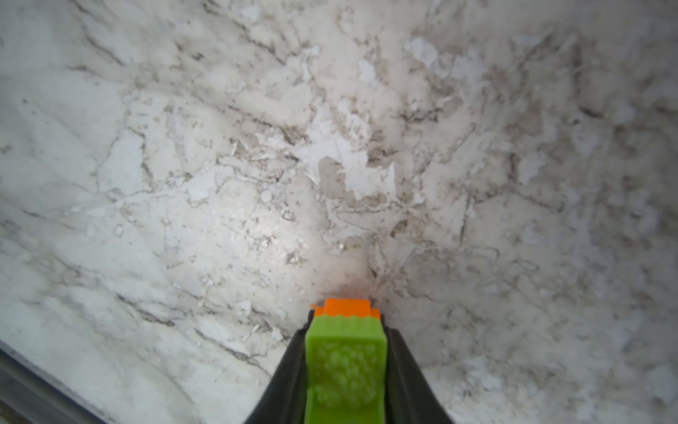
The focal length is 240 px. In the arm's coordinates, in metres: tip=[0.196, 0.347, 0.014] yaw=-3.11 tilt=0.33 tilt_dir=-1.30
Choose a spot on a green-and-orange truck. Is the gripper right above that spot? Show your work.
Green-and-orange truck: pixel (345, 352)
Where the gripper would land: (342, 346)
Gap right in the picture: about 0.002 m
Gap up in the picture: about 0.010 m (as if seen from straight overhead; perspective puts the point's pixel below the landing spot)
Picture right, in the arm's axes = (cos(yaw), sin(yaw)) = (cos(-3.11), sin(-3.11)) = (-1.000, -0.032)
Picture up, in the arm's axes = (-sin(yaw), cos(yaw)) = (0.032, -1.000)
Move = gap right * picture right + gap up * picture up = 0.002 * (-1.000, -0.032) + 0.010 * (0.032, -1.000) = (-0.002, -0.010) m
Target = tip + move = (0.196, 0.347) + (-0.002, -0.010) = (0.194, 0.337) m
Length of the move = sqrt((-0.002)^2 + (-0.010)^2) = 0.010 m
Lined up (within 0.02 m)? 0.010 < 0.02, so yes
